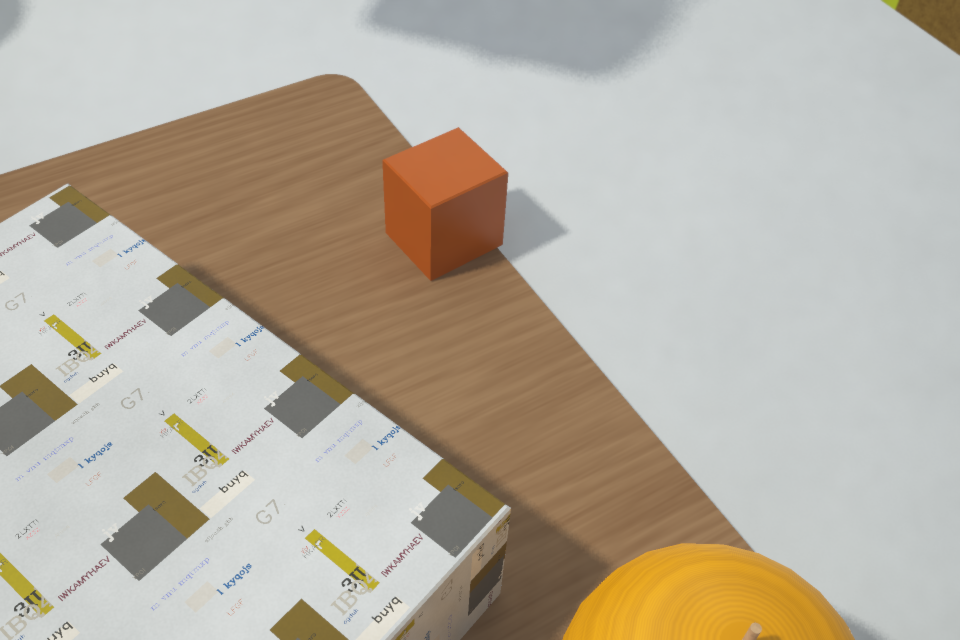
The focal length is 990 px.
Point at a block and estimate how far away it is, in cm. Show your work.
Position in the image: (444, 202)
Endpoints: (418, 144), (475, 258)
Size in pixels = √((475 − 418)² + (258 − 144)²) = 127 px
Real size ≈ 5.1 cm
Depth = focal length × real size ÷ size in pixels = 990 × 5.1 ÷ 127 = 39.8 cm
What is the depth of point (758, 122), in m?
0.48
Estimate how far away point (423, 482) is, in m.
0.28
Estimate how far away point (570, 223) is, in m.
0.43
